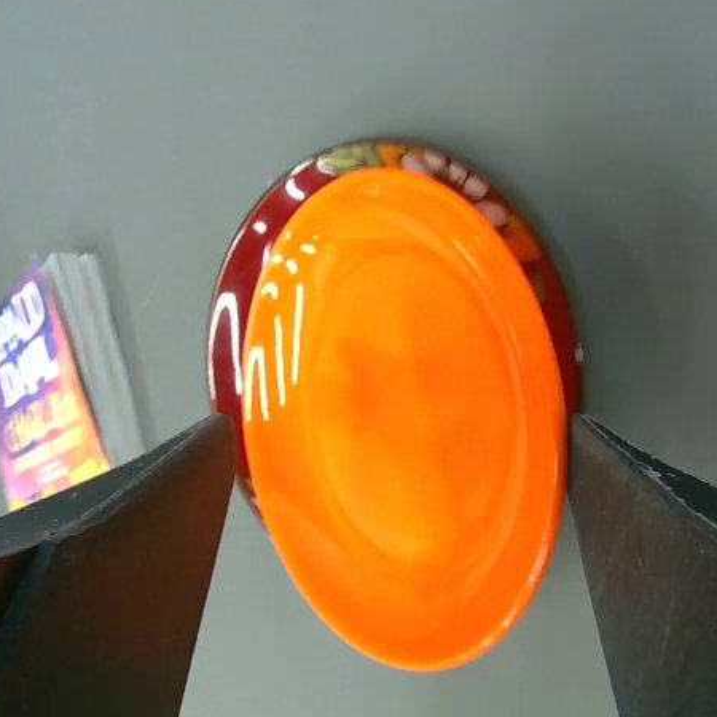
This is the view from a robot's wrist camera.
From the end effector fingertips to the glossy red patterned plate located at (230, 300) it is 0.112 metres.
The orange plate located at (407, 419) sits 0.043 metres from the gripper's fingertips.
